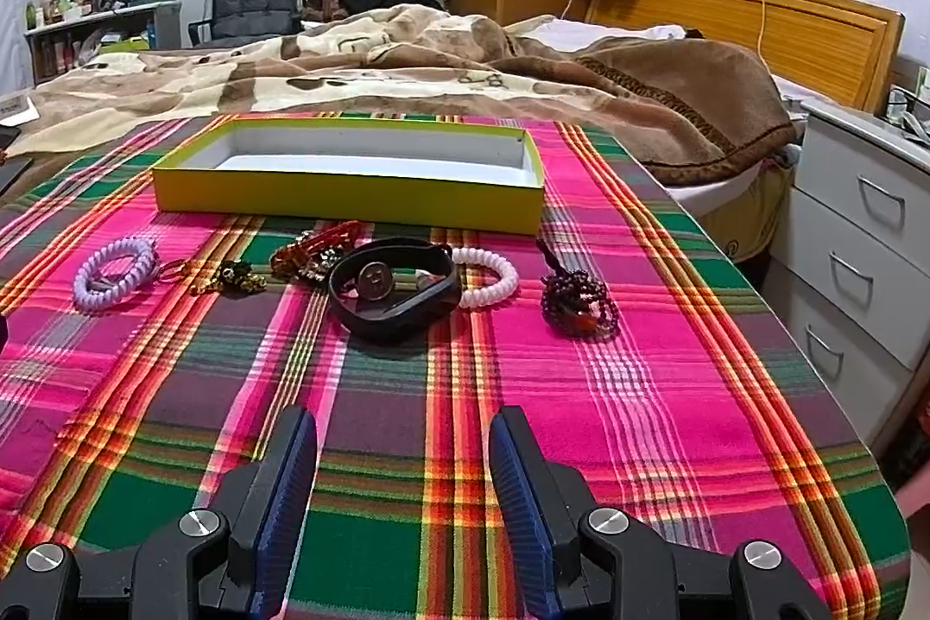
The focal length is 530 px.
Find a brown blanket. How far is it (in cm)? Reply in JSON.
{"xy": [697, 111], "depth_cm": 83.8}
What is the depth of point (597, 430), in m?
0.195
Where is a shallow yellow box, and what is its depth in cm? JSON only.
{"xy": [357, 185], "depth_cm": 34.4}
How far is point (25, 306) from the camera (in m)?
0.260
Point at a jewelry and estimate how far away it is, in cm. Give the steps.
Position in the image: (577, 302)
Endpoints: (551, 322), (586, 271)
Size in pixels = sqrt((586 - 551)^2 + (322 - 271)^2) = 62 px
Actual size: about 3.1 cm
Depth = focal length * actual size / size in pixels = 530 * 3.1 / 62 = 26.5 cm
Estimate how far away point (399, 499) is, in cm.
16.8
